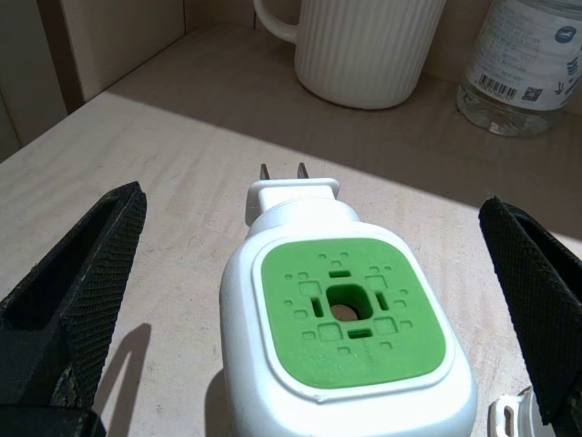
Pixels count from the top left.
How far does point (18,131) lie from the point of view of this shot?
around 25.4 in
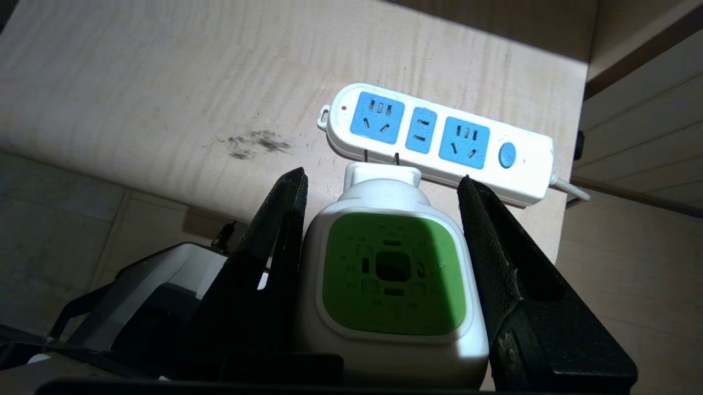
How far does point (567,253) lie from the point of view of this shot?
around 42.8 in
